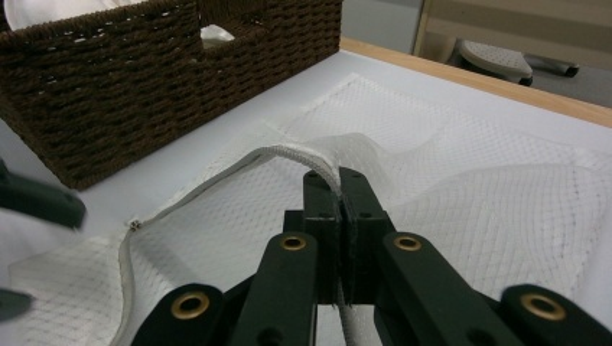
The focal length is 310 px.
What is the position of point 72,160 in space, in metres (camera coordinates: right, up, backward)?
(-0.178, 0.009, -0.238)

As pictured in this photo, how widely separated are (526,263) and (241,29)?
0.315m

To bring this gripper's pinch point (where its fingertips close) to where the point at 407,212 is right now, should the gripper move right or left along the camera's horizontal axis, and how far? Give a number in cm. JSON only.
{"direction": "right", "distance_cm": 6.7}

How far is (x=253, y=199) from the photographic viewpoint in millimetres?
246

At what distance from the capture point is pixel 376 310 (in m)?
0.077

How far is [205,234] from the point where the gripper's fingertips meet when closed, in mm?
141

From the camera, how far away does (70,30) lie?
0.204 meters

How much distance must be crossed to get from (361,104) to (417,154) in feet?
0.316

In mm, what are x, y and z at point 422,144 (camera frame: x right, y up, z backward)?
(109, 26, -294)

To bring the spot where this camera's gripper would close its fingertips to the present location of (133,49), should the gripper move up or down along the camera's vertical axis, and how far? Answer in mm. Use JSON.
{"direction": "up", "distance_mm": 101}

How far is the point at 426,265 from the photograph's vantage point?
63 millimetres

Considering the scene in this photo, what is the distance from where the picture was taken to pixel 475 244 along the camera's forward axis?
0.212m

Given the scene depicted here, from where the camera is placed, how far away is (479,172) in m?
0.265

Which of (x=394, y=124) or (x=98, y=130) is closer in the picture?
(x=98, y=130)

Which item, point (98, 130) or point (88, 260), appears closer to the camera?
point (88, 260)

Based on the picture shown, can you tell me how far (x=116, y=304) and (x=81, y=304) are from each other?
21 mm

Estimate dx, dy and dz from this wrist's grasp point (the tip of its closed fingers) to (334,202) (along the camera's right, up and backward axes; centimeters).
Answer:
(-0.1, -0.2, 2.3)

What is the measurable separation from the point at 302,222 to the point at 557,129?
342 mm

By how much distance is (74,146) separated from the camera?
23.5 centimetres

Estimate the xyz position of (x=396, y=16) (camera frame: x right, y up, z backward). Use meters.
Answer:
(0.384, 0.662, -1.322)

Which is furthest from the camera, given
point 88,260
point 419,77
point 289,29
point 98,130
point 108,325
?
point 419,77

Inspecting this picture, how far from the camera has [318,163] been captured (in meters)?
0.106

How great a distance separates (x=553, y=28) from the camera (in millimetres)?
1059

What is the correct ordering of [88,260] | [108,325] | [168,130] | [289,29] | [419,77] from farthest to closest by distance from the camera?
[419,77] → [289,29] → [168,130] → [88,260] → [108,325]

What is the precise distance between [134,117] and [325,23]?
0.263 m

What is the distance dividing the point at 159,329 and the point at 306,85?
14.08 inches

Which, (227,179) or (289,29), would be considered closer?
(227,179)
